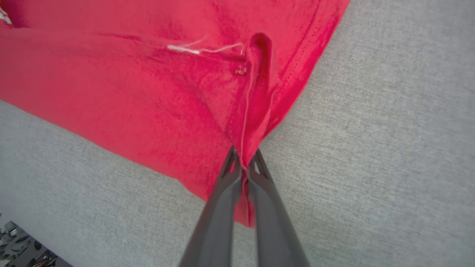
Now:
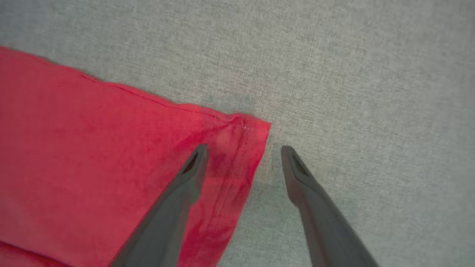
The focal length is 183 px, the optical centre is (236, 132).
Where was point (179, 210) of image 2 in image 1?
on the gripper
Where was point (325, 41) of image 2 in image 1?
out of view
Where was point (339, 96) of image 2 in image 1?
out of view
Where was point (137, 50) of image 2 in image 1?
out of view
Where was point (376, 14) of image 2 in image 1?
out of view
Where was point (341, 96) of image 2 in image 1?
out of view
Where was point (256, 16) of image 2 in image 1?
out of view
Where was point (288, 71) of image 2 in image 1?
out of view
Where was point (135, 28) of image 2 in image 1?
out of view
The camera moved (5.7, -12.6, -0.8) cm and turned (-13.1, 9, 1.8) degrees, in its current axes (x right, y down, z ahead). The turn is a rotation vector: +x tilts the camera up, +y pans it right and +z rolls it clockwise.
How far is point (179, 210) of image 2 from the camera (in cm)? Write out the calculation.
In image 1: it moves with the camera, so can't triangulate
Depth by eye: about 6.8 cm
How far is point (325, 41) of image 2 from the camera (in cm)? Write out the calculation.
In image 1: out of view, so can't triangulate
Depth by eye: about 12.0 cm
